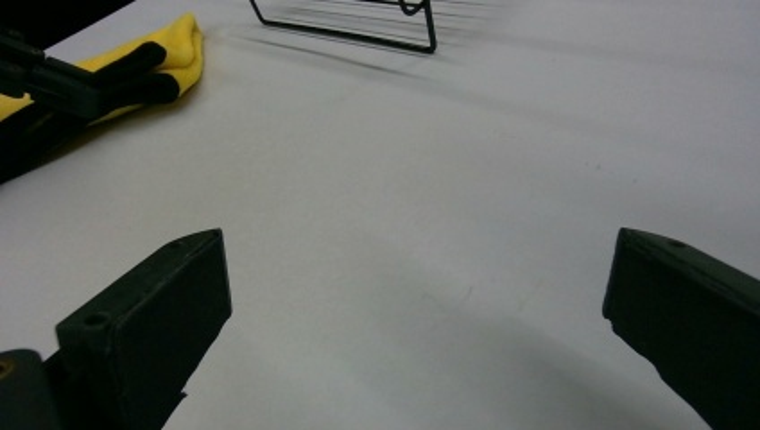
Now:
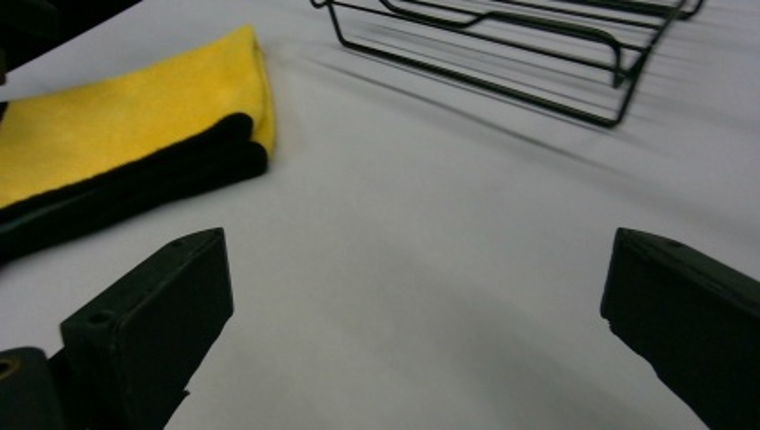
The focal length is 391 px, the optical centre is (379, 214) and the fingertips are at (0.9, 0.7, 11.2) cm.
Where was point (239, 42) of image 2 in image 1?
[179, 24]
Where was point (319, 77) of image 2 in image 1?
[241, 47]
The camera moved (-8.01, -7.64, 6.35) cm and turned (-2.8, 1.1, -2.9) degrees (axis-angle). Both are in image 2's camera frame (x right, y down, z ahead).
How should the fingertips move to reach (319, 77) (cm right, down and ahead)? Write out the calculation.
Match in image 1: (241, 47)
Lens distortion: small
Corrected for the turn = (241, 47) rotated by (2.8, -1.1, 2.9) degrees = (239, 15)
Shift in x = 239 - 319 = -80 px
Pixels from centre = 239 - 379 = -140 px
Depth = (focal length * move right - pixels from centre * move ahead) / shift = (391 * (-8.01) - (-140) * 6.35) / (-80) = (-3131.91 - (-889)) / (-80) = -2242.91 / (-80) = 28.0 cm
Right of the camera = (x - centre x) * depth / focal length = (319 - 379) * 28.0 / 391 = -4.3 cm
Down from the camera = (y - centre y) * depth / focal length = (77 - 214) * 28.0 / 391 = -9.8 cm
Offset = (right, down, depth) - fingertips = (-4.3, -9.8, 28.0) - (0.9, 0.7, 11.2) = (-5.2, -10.5, 16.8) cm
Between the fingers? no
